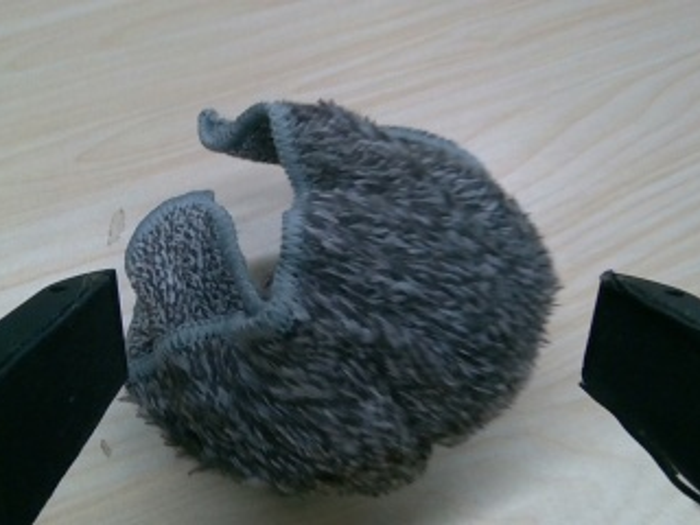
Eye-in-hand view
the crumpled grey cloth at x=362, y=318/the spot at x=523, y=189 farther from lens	The spot at x=523, y=189
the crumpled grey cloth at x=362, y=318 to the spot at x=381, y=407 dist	0.8 inches
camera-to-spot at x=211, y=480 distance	5.5 inches
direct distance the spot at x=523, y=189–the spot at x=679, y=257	2.5 inches
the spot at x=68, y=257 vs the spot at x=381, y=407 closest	The spot at x=381, y=407
